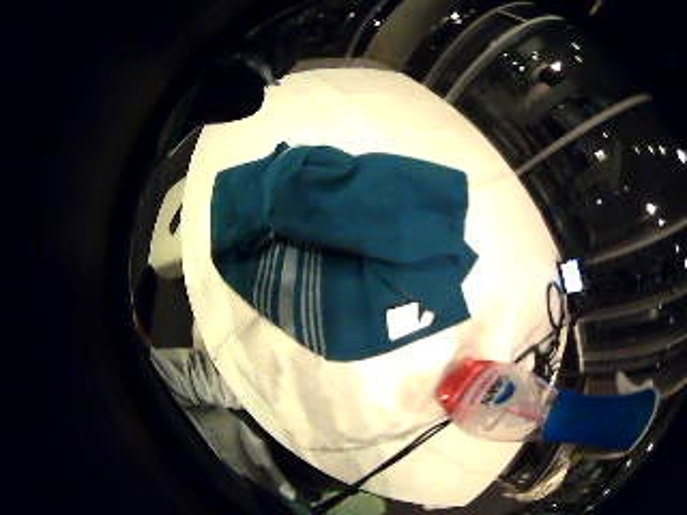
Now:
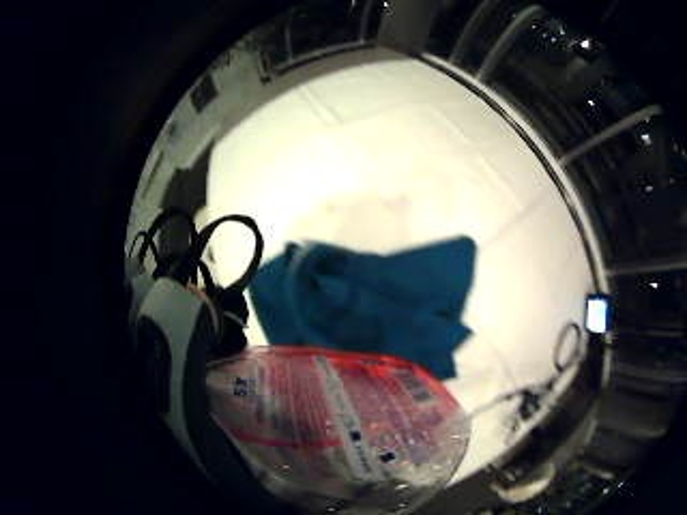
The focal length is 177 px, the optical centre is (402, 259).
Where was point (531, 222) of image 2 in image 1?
[501, 188]
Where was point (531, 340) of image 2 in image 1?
[528, 286]
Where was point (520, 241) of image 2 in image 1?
[496, 197]
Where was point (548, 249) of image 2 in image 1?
[519, 212]
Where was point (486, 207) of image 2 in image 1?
[464, 166]
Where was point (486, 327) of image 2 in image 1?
[488, 260]
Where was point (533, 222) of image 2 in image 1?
[503, 188]
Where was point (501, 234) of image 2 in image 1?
[480, 188]
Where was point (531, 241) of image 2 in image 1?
[504, 201]
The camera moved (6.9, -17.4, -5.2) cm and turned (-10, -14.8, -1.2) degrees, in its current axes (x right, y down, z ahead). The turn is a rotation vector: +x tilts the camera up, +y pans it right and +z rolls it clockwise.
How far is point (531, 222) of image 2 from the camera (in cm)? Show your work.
In image 1: (501, 188)
Lens distortion: too large to triangulate
Depth by eye ≈ 35.8 cm
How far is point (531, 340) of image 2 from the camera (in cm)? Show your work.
In image 1: (528, 286)
Lens distortion: too large to triangulate
Depth by eye ≈ 31.4 cm
